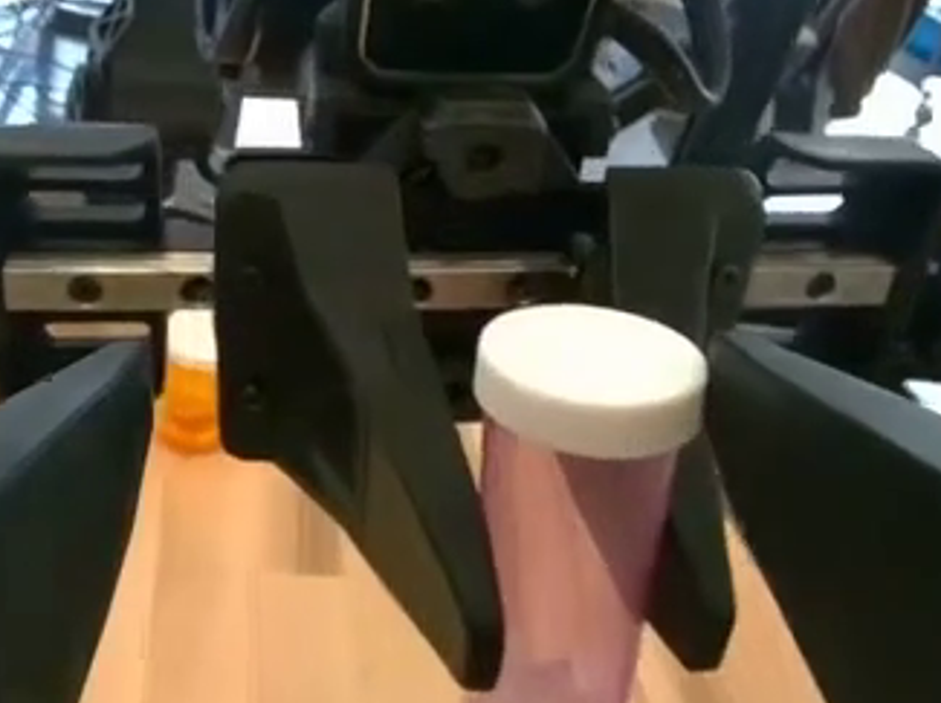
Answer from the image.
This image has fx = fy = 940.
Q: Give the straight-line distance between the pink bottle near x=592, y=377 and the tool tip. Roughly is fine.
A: Approx. 2 centimeters
